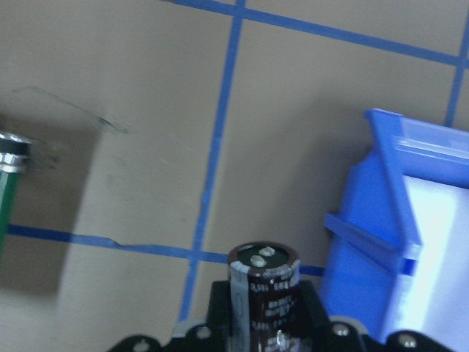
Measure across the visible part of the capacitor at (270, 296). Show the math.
Actual span ≈ 2.8 cm
Opposite edges: (231, 296), (298, 296)
Apparent span = 298 - 231 = 67 px
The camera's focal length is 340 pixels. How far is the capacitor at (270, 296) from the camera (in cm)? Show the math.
Distance = focal length * actual span / apparent span = 340 * 2.8 / 67 = 14.2 cm
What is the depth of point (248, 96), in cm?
32.7
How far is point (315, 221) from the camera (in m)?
0.345
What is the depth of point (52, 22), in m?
0.303
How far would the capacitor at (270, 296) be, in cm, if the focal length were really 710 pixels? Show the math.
Distance = focal length * actual span / apparent span = 710 * 2.8 / 67 = 29.7 cm
